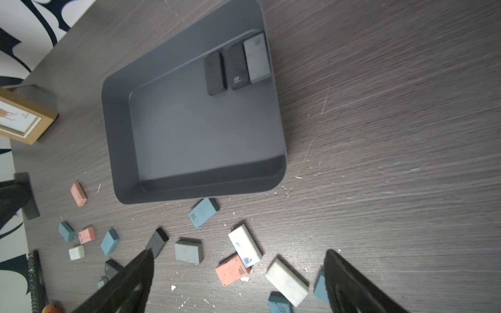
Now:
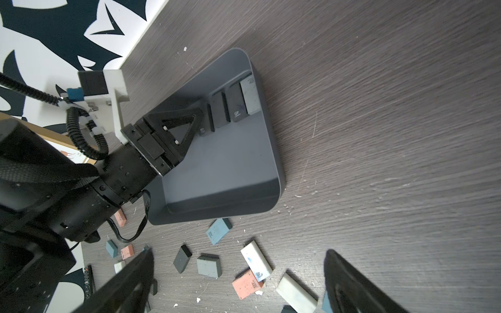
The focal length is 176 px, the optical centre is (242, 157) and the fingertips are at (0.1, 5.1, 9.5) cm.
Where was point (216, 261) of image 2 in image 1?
[198, 246]
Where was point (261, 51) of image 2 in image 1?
[270, 10]
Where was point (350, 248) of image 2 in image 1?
[349, 233]
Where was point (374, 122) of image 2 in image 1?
[390, 102]
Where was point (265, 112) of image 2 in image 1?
[275, 79]
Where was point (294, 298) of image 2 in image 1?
[285, 284]
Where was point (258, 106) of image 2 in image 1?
[265, 72]
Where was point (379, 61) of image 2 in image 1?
[403, 35]
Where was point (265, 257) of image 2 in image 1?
[255, 242]
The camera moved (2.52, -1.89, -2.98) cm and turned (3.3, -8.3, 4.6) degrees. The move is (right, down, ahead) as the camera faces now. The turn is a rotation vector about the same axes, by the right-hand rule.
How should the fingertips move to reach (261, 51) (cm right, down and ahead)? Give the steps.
Match in image 1: (270, 10)
Lens distortion: small
With the camera's turn undone = (270, 10) rotated by (-3.3, 8.3, -4.6) degrees = (284, 20)
Shift in y = 20 - 51 = -31 px
Pixels from centre = 20 - 157 = -137 px
Depth = (focal length · move down - pixels from centre · move ahead) / shift = (176 · (-1.89) - (-137) · (-2.98)) / (-31) = (-332.64 - 408.26) / (-31) = -740.9 / (-31) = 23.9 cm
Right of the camera ≈ 2.6 cm
Down from the camera ≈ -13.4 cm
Offset = (right, down, depth) - fingertips = (2.6, -13.4, 23.9) - (0.1, 5.1, 9.5) = (2.5, -18.5, 14.4) cm
Between the fingers? no
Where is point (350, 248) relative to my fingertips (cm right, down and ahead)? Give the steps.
Match in image 1: (349, 233)
Lens distortion: small
With the camera's turn undone = (349, 233) rotated by (-3.3, 8.3, -4.6) degrees = (399, 244)
Shift in x = 399 - 350 = 49 px
Pixels from centre = 399 - 242 = 157 px
Depth = (focal length · move right - pixels from centre · move ahead) / shift = (176 · 2.52 - 157 · (-2.98)) / 49 = (443.52 - (-467.86)) / 49 = 911.38 / 49 = 18.6 cm
Right of the camera ≈ 11.5 cm
Down from the camera ≈ 9.0 cm
Offset = (right, down, depth) - fingertips = (11.5, 9.0, 18.6) - (0.1, 5.1, 9.5) = (11.4, 3.9, 9.1) cm
Between the fingers? no
